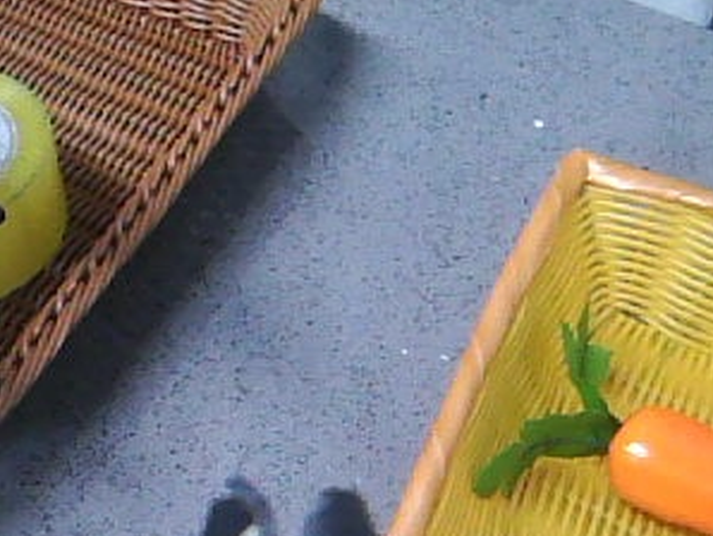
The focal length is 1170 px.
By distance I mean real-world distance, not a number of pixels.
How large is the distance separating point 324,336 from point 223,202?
3.61 inches

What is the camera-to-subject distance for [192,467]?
0.49 metres

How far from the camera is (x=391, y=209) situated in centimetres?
57.7

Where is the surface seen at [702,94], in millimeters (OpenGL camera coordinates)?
(181, 91, -632)

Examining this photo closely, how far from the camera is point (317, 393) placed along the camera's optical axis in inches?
20.20

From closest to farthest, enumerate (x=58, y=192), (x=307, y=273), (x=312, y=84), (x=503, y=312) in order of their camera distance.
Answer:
1. (x=503, y=312)
2. (x=58, y=192)
3. (x=307, y=273)
4. (x=312, y=84)

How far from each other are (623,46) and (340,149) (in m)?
0.17

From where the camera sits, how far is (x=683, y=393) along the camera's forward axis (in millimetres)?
514

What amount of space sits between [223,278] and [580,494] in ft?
0.61

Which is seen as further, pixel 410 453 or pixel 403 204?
pixel 403 204

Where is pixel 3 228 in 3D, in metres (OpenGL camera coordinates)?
(-0.146, 0.016, -0.475)

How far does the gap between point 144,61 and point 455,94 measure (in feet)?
0.54

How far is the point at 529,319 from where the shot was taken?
0.48m

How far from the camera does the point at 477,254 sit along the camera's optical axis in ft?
1.85

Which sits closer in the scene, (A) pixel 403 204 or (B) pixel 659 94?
(A) pixel 403 204

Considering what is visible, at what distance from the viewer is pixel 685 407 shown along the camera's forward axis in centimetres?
51.0

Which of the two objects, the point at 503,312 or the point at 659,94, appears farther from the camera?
the point at 659,94

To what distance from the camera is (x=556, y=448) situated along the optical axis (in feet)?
1.55

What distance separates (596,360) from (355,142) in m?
0.18

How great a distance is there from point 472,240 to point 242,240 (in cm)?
11.0

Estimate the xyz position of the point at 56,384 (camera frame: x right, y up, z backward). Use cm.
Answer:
(-13.2, -5.1, -50.6)

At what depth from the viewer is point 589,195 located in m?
0.51

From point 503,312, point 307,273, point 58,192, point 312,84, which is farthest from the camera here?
point 312,84
